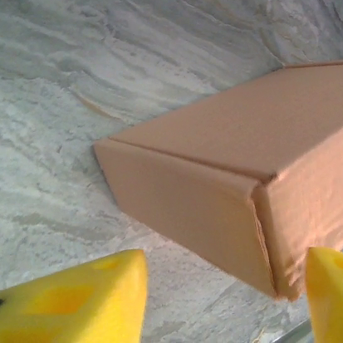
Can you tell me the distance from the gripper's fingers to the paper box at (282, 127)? 5.6 cm
